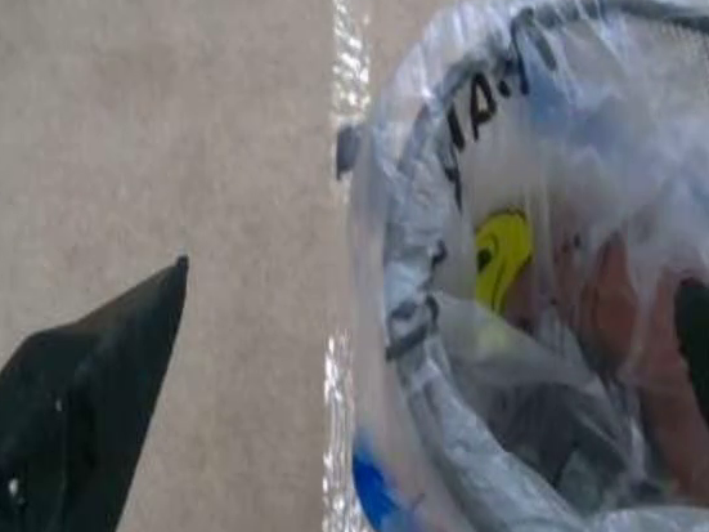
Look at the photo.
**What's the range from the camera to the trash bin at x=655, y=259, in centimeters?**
Depth: 37.7 cm.

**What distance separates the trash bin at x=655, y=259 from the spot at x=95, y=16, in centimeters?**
Straight line: 59.5 cm.

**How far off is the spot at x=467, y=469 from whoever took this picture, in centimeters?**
That's 23.8 cm.

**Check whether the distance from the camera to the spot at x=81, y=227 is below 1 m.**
Yep.

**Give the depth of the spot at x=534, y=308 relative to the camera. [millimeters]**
About 404 mm.

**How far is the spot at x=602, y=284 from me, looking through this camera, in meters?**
I'd say 0.411 m.

